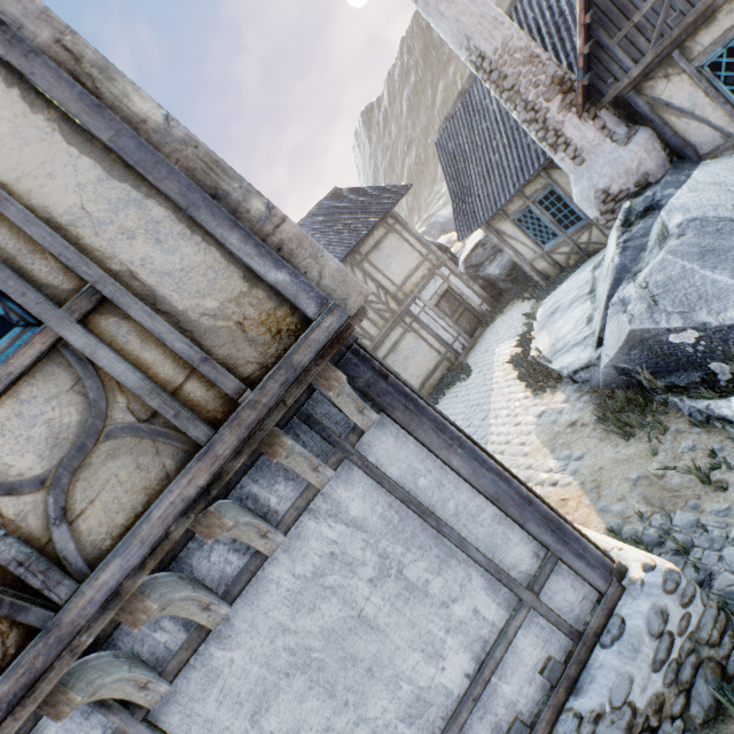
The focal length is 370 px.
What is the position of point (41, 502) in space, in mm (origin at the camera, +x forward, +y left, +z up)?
(1691, 1498, -626)

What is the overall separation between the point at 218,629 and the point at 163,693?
411 mm

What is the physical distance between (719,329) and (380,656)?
4.73 meters

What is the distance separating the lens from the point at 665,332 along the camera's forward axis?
4609 mm

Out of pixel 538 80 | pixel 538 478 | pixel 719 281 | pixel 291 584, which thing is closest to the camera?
pixel 291 584

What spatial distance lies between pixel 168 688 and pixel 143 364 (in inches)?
76.6

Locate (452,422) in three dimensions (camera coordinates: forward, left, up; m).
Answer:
(2.80, -0.65, -0.42)

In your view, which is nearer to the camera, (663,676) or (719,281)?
(663,676)

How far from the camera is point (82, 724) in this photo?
211 cm

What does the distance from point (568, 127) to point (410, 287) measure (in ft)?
24.8

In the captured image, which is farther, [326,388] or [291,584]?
[291,584]

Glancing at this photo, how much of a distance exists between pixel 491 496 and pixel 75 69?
3.70 m

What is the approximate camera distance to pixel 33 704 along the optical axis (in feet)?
5.56

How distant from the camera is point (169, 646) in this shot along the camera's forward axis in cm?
224

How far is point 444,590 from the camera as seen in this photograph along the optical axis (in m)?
2.64

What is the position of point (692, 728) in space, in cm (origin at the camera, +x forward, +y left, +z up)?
(265, -235, -262)

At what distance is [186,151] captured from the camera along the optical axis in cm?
209

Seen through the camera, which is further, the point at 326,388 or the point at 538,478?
the point at 538,478

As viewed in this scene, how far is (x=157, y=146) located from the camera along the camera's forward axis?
2.06 m

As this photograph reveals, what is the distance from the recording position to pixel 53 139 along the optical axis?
6.13 feet

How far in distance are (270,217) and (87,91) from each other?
3.82 ft

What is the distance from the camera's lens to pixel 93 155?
1900 mm

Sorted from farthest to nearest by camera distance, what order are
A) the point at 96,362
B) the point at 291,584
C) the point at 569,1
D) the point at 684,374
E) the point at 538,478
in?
the point at 569,1
the point at 538,478
the point at 684,374
the point at 291,584
the point at 96,362
